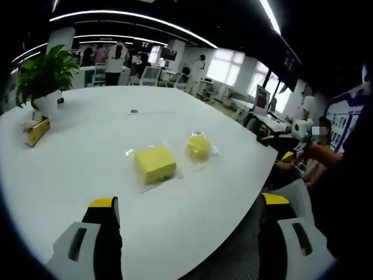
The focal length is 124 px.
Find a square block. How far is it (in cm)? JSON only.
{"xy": [155, 163], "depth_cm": 26.9}
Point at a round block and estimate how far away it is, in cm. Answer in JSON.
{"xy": [198, 146], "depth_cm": 39.0}
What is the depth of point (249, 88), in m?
4.162
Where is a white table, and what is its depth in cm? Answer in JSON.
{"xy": [87, 146], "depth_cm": 27.8}
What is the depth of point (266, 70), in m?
3.529
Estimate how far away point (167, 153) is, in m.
0.314
